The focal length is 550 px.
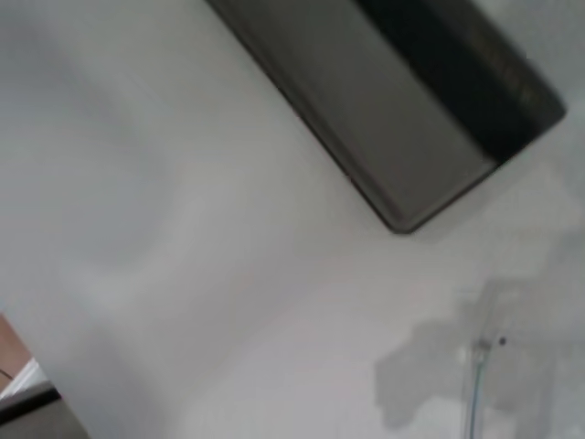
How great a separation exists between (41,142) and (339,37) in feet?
0.51

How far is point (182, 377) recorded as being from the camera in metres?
0.27

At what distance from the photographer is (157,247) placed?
26.8 centimetres

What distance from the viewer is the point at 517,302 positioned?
0.24 m

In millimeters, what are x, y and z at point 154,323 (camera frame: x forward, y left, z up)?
(270, 70, -50)

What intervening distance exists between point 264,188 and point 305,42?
6.8 centimetres

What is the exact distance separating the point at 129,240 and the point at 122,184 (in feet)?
0.09

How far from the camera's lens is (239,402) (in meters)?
0.26

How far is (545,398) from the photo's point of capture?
239mm

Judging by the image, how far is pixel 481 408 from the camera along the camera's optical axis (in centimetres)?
24.4

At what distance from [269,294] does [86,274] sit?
0.09 metres

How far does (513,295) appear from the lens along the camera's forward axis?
242 millimetres

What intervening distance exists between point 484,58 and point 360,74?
51 mm

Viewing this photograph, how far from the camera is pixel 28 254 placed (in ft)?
0.92

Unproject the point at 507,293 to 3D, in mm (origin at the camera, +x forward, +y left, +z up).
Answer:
(242, -91, -31)

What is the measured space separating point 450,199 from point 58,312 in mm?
197

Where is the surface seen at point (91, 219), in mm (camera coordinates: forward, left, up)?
(274, 102, 1)

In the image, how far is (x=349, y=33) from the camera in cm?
24.0
